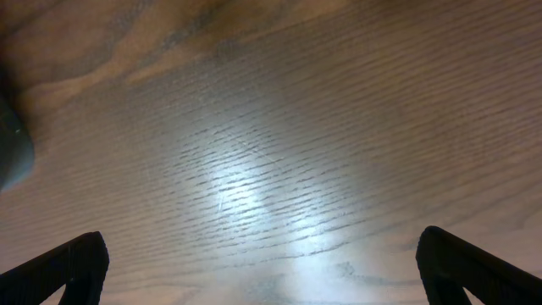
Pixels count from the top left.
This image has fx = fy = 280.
the surface at (x=215, y=267) to the surface at (x=172, y=54) depth separation ... 0.070 m
depth of the surface at (x=19, y=88) ... 0.180 m
estimated 3D distance, the surface at (x=282, y=237) to the surface at (x=19, y=88) ... 0.210 m
the surface at (x=282, y=237) depth value ... 0.215 m
the surface at (x=188, y=132) to the surface at (x=172, y=54) straight line ... 0.050 m
sensor-to-surface at (x=188, y=132) distance ... 0.184 m
the surface at (x=379, y=280) depth value ... 0.228 m
depth at the surface at (x=468, y=80) ... 0.158 m
